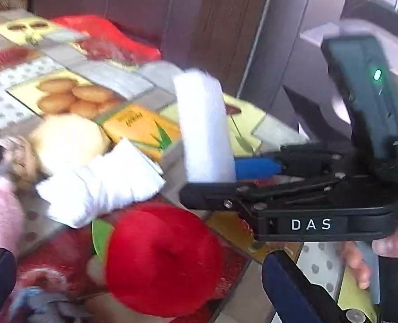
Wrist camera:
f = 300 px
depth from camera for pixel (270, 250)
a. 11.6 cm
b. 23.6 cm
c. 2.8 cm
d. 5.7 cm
b. 23.6 cm
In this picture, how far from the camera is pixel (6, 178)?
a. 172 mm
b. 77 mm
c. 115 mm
a. 172 mm
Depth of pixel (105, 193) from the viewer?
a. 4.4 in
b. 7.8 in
b. 7.8 in
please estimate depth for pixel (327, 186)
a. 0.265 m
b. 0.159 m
b. 0.159 m
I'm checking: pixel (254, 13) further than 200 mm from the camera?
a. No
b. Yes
b. Yes
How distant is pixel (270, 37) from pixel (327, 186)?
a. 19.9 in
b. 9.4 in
a. 19.9 in
